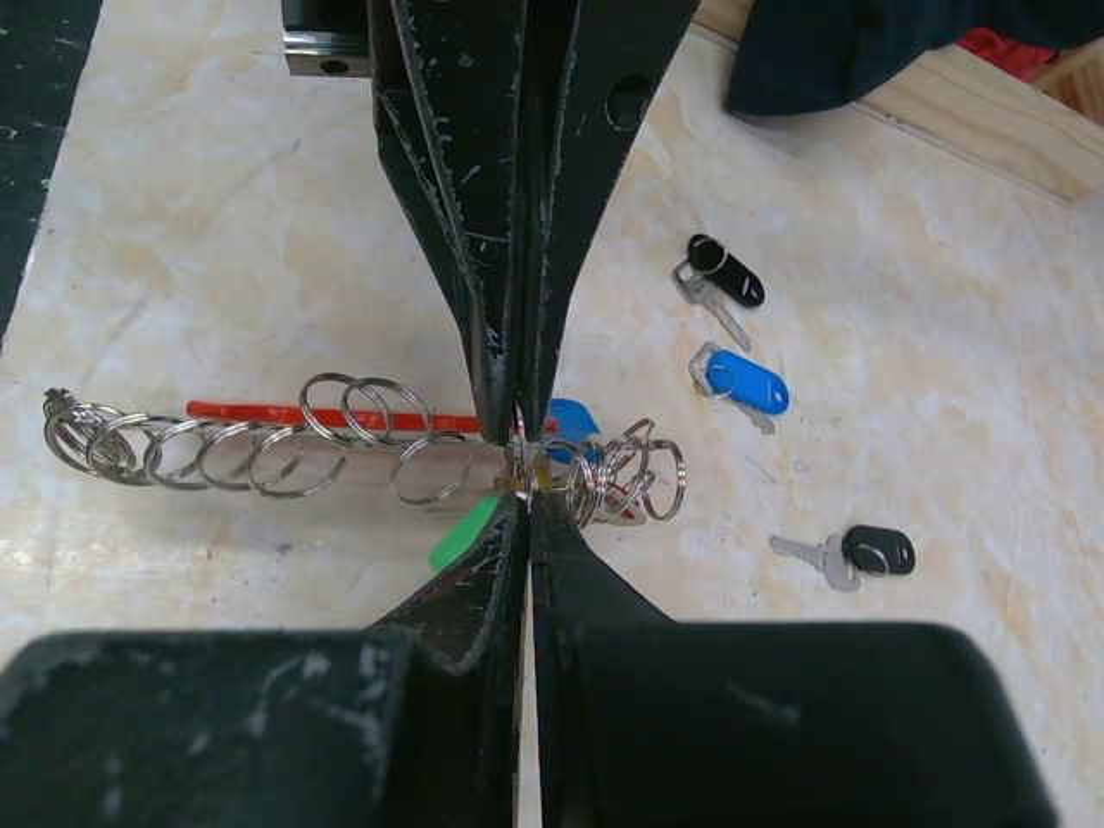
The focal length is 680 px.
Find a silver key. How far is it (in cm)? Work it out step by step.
Position in the image: (699, 292)
Edges: (674, 270), (749, 336)
Span in the image = √((749 − 674)² + (336 − 270)²) = 100 px
True span ≈ 4.9 cm
Distance = focal length × true span / span in the image = 680 × 4.9 / 100 = 33.3 cm
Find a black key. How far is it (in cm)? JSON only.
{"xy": [875, 551], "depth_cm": 30.7}
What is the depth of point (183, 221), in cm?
23.0
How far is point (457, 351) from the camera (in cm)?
26.1
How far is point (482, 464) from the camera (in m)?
0.248
